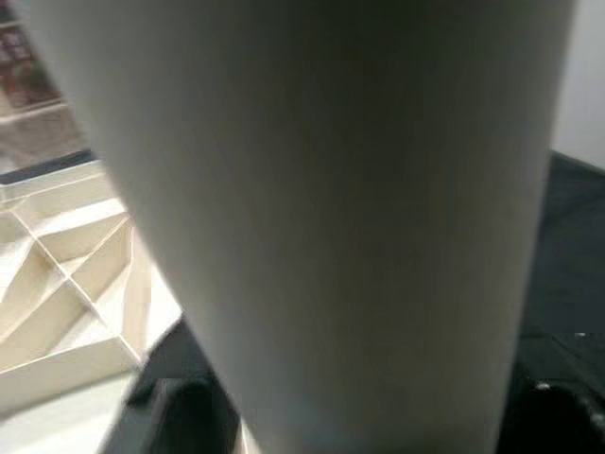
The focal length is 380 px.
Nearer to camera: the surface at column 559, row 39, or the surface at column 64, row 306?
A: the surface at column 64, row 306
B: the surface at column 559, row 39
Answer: B
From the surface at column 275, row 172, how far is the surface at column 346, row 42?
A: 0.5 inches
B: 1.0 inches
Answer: A
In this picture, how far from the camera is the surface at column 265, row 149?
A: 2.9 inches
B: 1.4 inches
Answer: B
